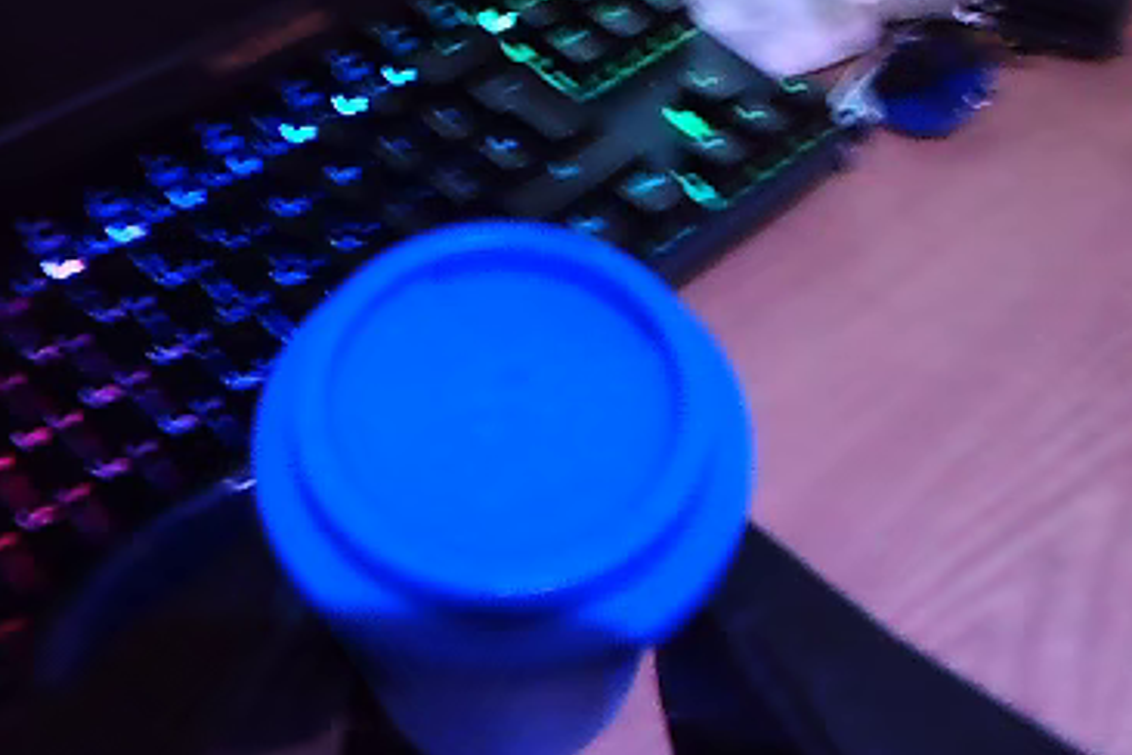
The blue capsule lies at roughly 0.096 metres from the camera.
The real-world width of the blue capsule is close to 0.034 metres.
